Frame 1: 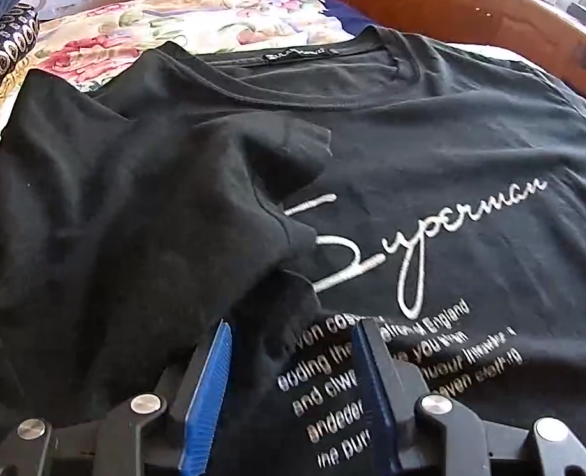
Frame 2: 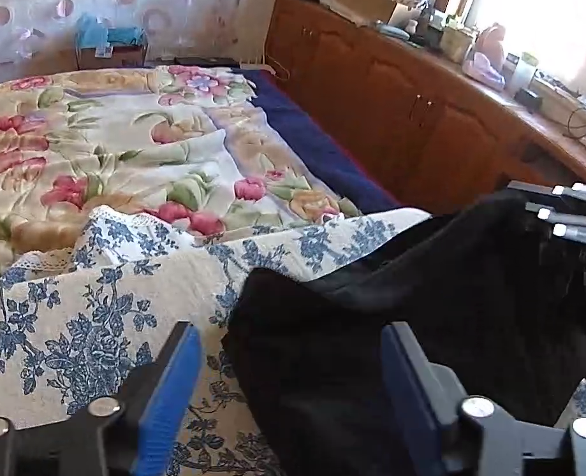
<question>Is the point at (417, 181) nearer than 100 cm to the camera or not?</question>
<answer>no</answer>
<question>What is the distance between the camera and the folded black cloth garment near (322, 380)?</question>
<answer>roughly 19.2 cm</answer>
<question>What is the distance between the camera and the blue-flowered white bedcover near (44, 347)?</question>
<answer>roughly 17.9 cm</answer>
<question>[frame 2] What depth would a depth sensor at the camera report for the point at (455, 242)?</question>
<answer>roughly 22.6 cm</answer>
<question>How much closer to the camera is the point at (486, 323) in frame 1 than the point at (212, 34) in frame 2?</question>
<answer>159.6 cm</answer>
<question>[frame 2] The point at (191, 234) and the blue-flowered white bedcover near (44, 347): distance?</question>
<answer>roughly 45.2 cm</answer>
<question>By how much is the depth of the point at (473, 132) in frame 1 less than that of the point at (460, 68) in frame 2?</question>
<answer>106.4 cm</answer>
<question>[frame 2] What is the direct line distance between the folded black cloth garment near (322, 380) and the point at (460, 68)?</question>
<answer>roughly 144.8 cm</answer>
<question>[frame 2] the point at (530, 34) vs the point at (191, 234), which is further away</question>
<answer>the point at (530, 34)</answer>
